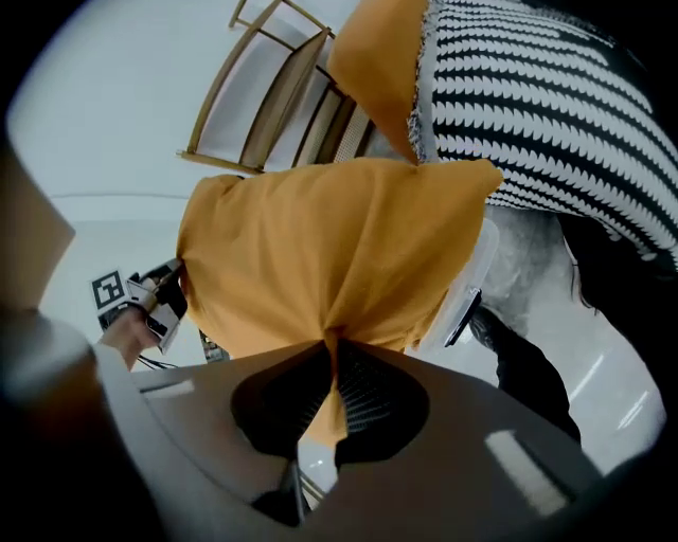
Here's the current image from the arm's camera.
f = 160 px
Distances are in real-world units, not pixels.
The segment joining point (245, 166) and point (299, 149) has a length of 47 centimeters.
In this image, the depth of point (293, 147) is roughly 73 centimeters.
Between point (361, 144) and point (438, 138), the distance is 54 centimeters.
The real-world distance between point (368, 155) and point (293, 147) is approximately 40 centimeters.
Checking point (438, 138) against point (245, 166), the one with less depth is point (438, 138).
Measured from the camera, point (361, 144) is 66 centimeters away.
